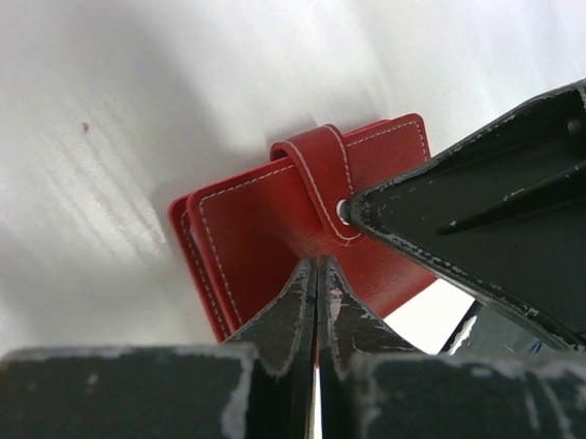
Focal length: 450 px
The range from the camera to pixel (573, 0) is 11 inches.
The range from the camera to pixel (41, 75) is 5 inches.
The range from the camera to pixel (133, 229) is 5 inches.
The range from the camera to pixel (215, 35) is 6 inches.
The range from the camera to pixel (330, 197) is 6 inches.
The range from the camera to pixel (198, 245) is 5 inches.
